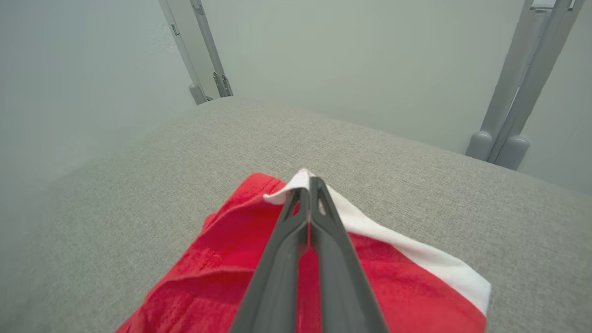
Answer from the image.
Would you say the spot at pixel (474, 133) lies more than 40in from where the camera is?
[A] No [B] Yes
[A]

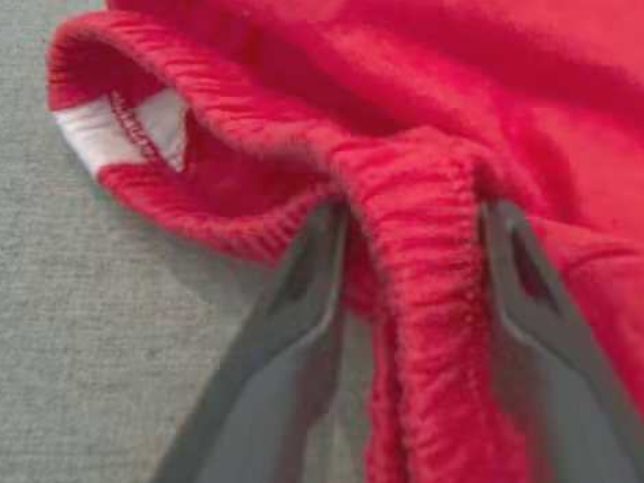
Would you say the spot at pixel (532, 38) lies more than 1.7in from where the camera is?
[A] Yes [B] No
[A]

